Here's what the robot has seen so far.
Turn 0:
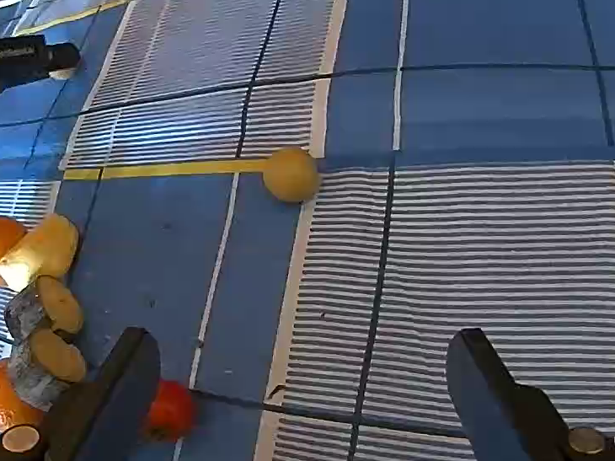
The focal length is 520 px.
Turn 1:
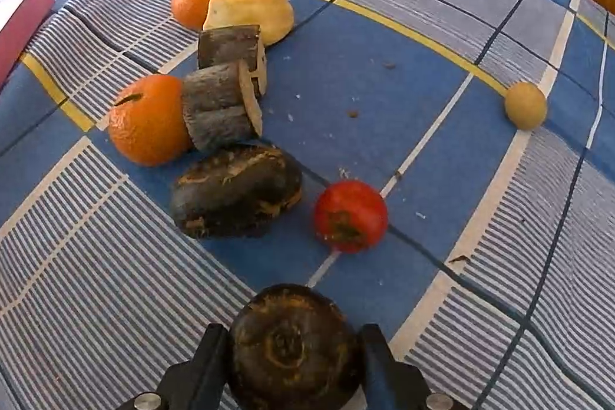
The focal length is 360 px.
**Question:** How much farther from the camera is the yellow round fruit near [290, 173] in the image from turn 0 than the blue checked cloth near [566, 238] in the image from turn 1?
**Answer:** 92 mm.

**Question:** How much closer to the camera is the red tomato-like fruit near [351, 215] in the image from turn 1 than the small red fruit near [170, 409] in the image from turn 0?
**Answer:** 69 mm.

